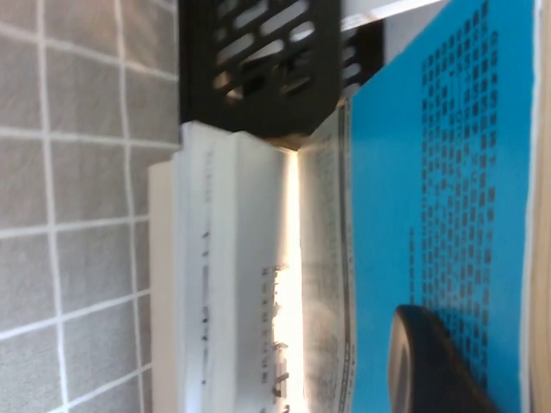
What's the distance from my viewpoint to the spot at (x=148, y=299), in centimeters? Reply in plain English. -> In camera coordinates, the spot at (x=148, y=299) has a depth of 28.7 centimeters.
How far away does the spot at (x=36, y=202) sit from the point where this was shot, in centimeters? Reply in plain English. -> The camera is separated from the spot at (x=36, y=202) by 24.1 centimeters.
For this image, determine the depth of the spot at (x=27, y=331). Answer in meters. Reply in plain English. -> The depth of the spot at (x=27, y=331) is 0.228 meters.
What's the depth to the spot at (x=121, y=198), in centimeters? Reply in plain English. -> From where the picture was taken, the spot at (x=121, y=198) is about 27.6 centimeters away.
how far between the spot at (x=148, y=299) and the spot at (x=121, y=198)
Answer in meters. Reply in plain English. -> The segment joining the spot at (x=148, y=299) and the spot at (x=121, y=198) has a length of 0.058 meters.
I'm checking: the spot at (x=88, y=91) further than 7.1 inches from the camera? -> Yes.
